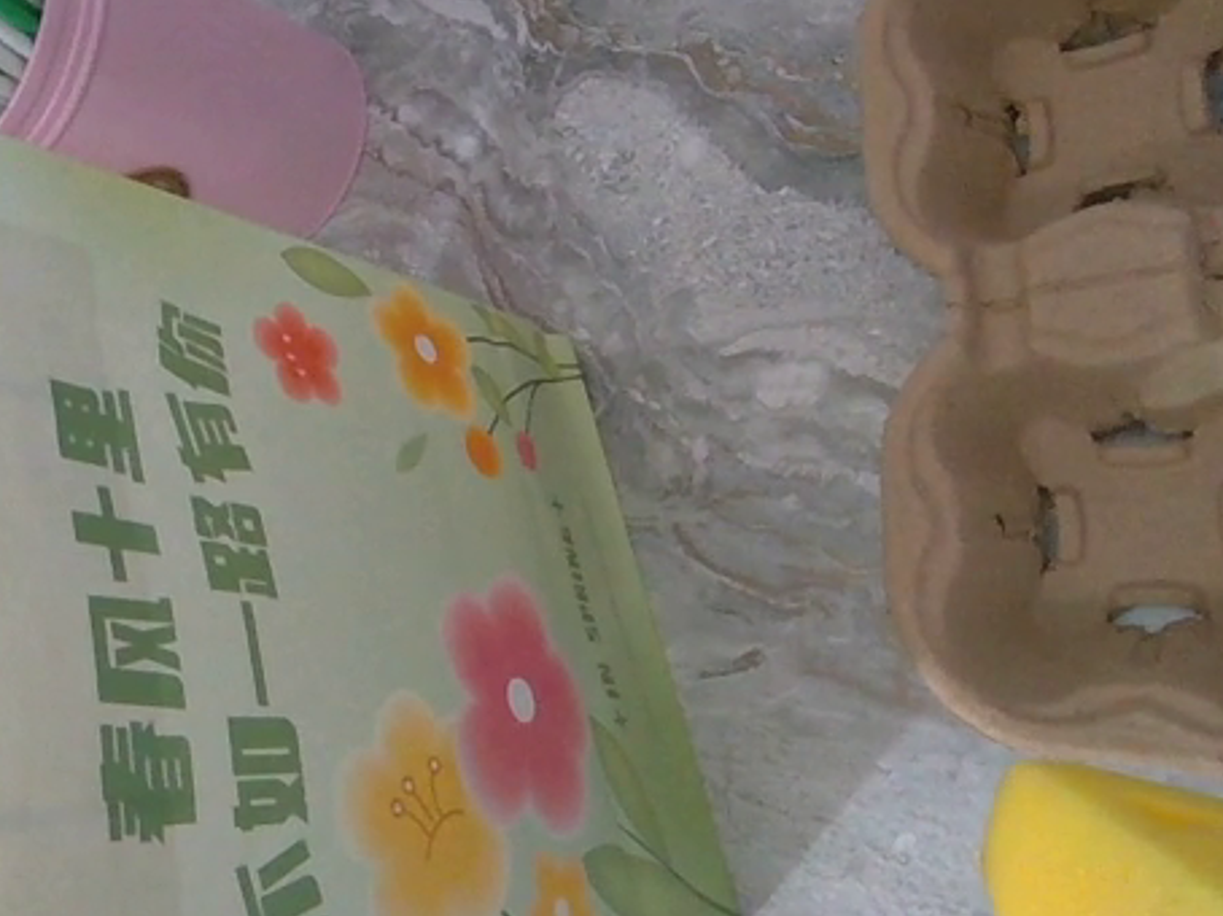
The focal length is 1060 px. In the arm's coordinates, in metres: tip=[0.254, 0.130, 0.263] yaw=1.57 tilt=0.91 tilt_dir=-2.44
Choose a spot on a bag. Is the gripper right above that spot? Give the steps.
Bag: pixel (181, 534)
Where the gripper would land: (1013, 701)
Error right in the picture ≈ -0.114 m
Error up in the picture ≈ 0.038 m
Picture right, in the arm's axes = (cos(yaw), sin(yaw)) = (cos(1.57), sin(1.57)) = (0.001, 1.000)
Picture up, in the arm's axes = (-sin(yaw), cos(yaw)) = (-1.000, 0.001)
Move = error right × picture right + error up × picture up = -0.114 × (0.001, 1.000) + 0.038 × (-1.000, 0.001) = (-0.038, -0.114) m
Target = tip + move = (0.254, 0.130) + (-0.038, -0.114) = (0.216, 0.016) m
Distance to move = √((-0.038)² + (-0.114)²) = 0.120 m
Lined up (within 0.02 m)? 0.120 ≥ 0.02, so no
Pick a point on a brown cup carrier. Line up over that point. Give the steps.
Brown cup carrier: pixel (1092, 44)
Where the gripper would land: (1013, 701)
Error right in the picture ≈ 0.032 m
Error up in the picture ≈ 0.173 m
Picture right, in the arm's axes = (cos(yaw), sin(yaw)) = (cos(1.57), sin(1.57)) = (0.001, 1.000)
Picture up, in the arm's axes = (-sin(yaw), cos(yaw)) = (-1.000, 0.001)
Move = error right × picture right + error up × picture up = 0.032 × (0.001, 1.000) + 0.173 × (-1.000, 0.001) = (-0.173, 0.032) m
Target = tip + move = (0.254, 0.130) + (-0.173, 0.032) = (0.081, 0.162) m
Distance to move = √((-0.173)² + 0.032²) = 0.176 m
Lined up before the move (within 0.02 m)? 0.176 ≥ 0.02, so no
